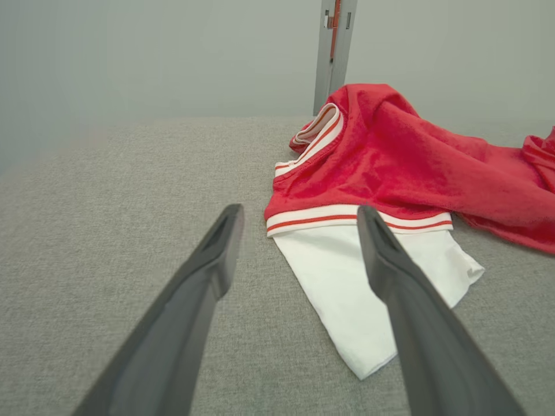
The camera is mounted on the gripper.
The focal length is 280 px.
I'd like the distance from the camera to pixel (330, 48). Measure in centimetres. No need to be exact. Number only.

67

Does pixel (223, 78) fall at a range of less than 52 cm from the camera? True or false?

False.

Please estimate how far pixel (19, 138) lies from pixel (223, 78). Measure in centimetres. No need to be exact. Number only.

56

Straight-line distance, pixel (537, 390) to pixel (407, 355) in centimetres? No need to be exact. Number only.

18

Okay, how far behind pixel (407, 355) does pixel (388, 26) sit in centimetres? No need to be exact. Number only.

58

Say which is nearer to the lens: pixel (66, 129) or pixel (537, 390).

pixel (537, 390)

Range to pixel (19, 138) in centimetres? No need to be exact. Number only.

74

